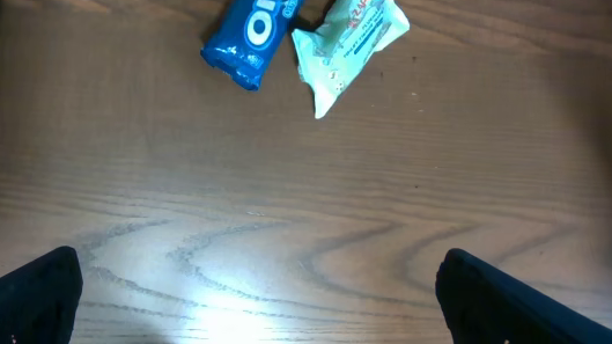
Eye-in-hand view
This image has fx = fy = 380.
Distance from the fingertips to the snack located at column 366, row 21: 27.7 cm.
